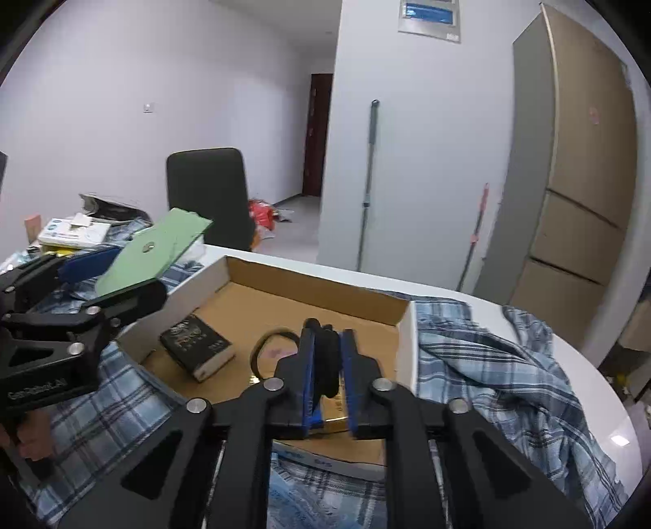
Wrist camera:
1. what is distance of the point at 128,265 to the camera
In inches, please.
5.1 in
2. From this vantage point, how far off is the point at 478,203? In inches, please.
42.1 in
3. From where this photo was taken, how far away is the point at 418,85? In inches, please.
36.1 in
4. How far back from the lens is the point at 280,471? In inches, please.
4.4 in
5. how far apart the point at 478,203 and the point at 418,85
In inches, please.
26.4 in
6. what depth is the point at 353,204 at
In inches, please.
51.2 in
